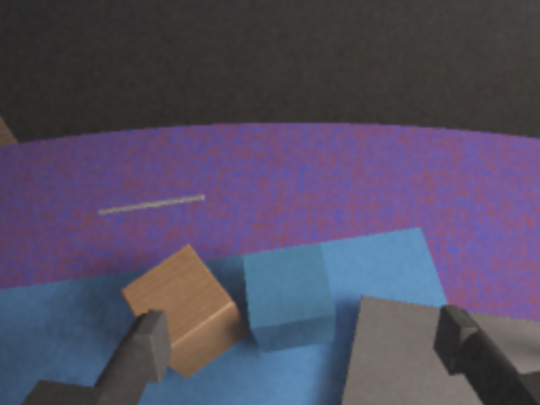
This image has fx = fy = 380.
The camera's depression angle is 50 degrees.
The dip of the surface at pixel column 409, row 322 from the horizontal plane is 0 degrees.
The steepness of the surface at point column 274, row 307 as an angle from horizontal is 0 degrees.
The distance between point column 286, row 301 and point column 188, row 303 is 4.6 cm.
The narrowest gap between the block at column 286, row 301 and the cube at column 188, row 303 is 0.6 cm.
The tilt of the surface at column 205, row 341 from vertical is 0 degrees.
